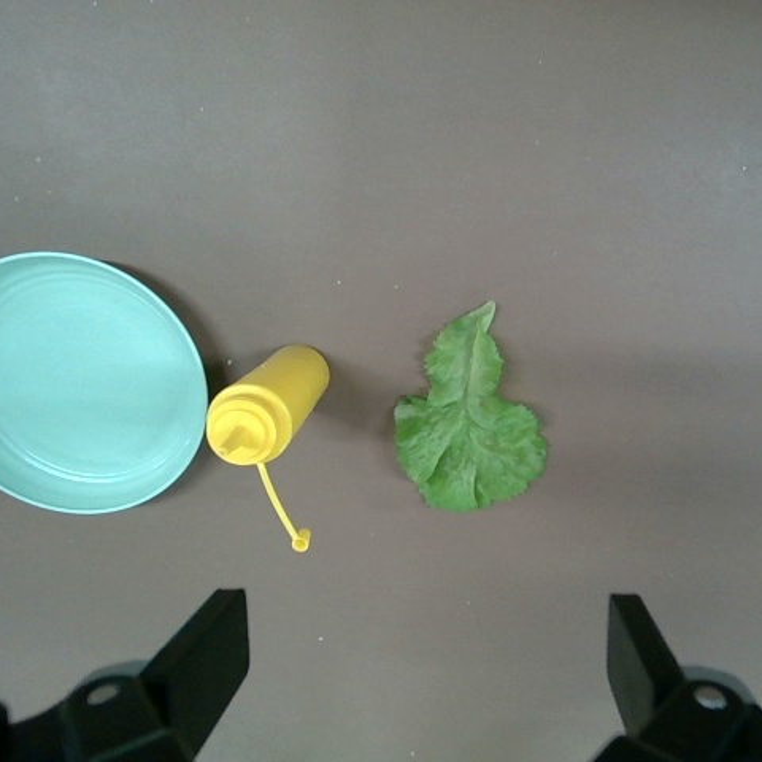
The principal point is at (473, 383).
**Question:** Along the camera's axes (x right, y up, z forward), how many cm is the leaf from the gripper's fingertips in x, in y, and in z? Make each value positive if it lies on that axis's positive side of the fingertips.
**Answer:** (1.0, 0.8, 32.9)

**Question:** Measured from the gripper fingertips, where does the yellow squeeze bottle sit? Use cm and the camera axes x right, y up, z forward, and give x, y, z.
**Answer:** (-10.5, 4.4, 16.9)

